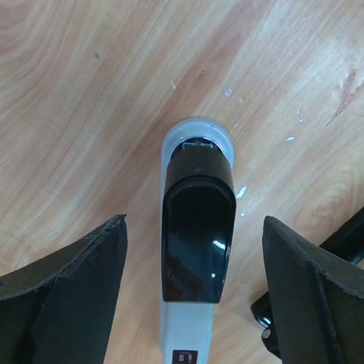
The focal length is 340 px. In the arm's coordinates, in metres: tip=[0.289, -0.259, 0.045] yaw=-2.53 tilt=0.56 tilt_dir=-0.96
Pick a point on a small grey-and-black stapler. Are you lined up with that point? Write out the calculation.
Small grey-and-black stapler: pixel (197, 197)
Spot straight below the gripper: (193, 223)
Offset right in the picture ≈ 0.001 m
Offset up in the picture ≈ 0.021 m
Picture right, in the arm's axes = (cos(yaw), sin(yaw)) = (cos(-2.53), sin(-2.53)) = (-0.819, -0.574)
Picture up, in the arm's axes = (-sin(yaw), cos(yaw)) = (0.574, -0.819)
Move = offset right * picture right + offset up * picture up = 0.001 * (-0.819, -0.574) + 0.021 * (0.574, -0.819) = (0.011, -0.018) m
New position = tip + move = (0.289, -0.259) + (0.011, -0.018) = (0.300, -0.277) m
Length of the move = sqrt(0.011^2 + (-0.018)^2) = 0.021 m
Lined up (within 0.02 m)? 0.021 >= 0.02, so no
